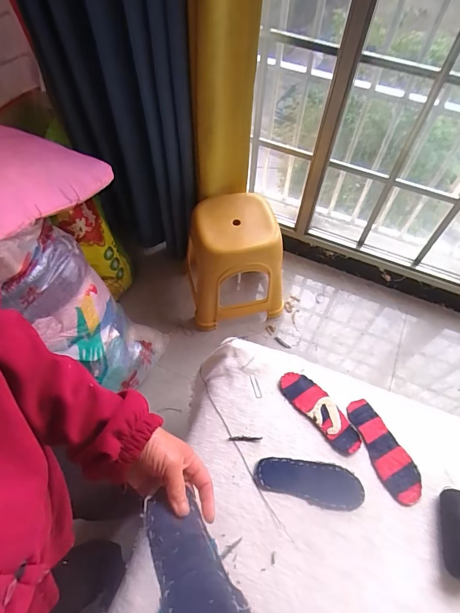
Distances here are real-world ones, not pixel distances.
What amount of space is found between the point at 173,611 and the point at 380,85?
139.4cm

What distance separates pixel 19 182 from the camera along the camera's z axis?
0.77 m

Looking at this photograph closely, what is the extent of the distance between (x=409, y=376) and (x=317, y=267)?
3.390ft

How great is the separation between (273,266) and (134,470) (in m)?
0.85

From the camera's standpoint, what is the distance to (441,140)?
114.4cm

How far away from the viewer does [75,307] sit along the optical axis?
0.96 metres

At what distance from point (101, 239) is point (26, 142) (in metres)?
0.36

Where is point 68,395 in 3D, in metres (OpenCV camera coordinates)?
(-0.165, 0.091, 0.384)

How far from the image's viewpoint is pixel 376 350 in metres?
1.99

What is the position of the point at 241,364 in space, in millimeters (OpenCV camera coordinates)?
(27, 140, 912)

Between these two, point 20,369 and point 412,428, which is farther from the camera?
point 412,428

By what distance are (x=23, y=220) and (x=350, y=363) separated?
5.920 ft

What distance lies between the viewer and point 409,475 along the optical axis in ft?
2.56

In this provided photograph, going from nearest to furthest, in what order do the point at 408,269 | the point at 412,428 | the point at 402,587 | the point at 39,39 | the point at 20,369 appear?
the point at 20,369
the point at 402,587
the point at 412,428
the point at 39,39
the point at 408,269

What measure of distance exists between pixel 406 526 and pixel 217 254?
0.81 m

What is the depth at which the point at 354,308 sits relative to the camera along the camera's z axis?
5.595 feet

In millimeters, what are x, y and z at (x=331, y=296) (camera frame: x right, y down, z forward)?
(455, -46, 1693)

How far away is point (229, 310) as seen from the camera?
132.2 cm

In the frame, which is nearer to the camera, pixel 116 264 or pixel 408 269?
pixel 116 264

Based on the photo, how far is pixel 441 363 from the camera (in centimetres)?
197.8

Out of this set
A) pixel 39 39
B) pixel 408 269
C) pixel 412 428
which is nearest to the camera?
pixel 412 428

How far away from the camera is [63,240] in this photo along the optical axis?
0.95 meters

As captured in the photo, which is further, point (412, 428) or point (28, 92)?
point (28, 92)
